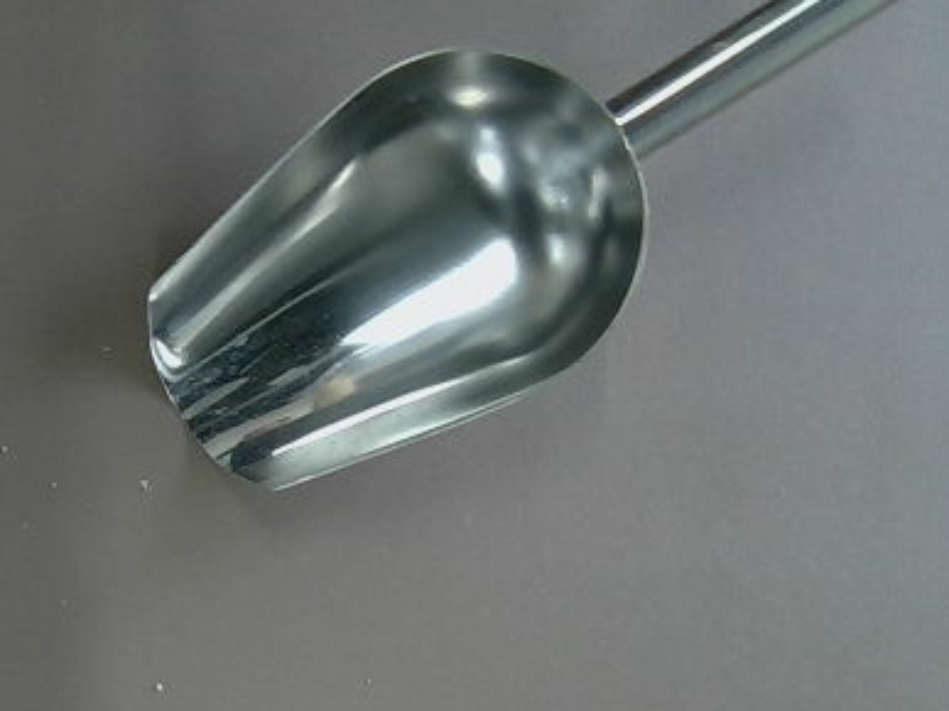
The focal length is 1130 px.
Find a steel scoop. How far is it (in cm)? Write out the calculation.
Position in the image: (388, 263)
Opposite edges: (452, 49), (634, 277)
Apparent span = √((634 - 452)² + (277 - 49)²) = 292 px
Real span ≈ 8.1 cm
Depth = focal length · real span / apparent span = 1130 · 8.1 / 292 = 31.3 cm
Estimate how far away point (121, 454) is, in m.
0.348
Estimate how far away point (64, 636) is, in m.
0.349
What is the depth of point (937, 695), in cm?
36.0
